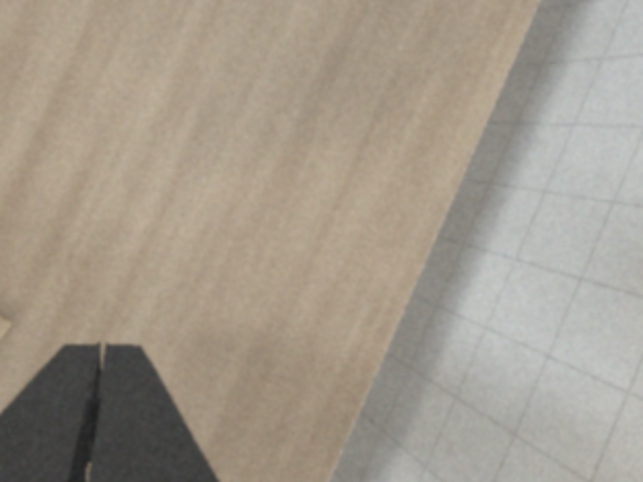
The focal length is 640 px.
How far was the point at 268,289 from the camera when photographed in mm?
181

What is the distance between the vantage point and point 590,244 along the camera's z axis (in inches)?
9.42

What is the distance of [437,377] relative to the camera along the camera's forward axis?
26.9cm

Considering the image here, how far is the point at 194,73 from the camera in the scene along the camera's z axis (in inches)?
6.29

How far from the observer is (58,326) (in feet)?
0.512

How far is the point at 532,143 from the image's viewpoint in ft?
0.900

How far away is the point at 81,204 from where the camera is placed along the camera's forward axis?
15.3 cm

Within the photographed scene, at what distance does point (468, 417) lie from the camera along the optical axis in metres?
0.252

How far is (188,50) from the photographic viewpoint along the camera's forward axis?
0.518 ft
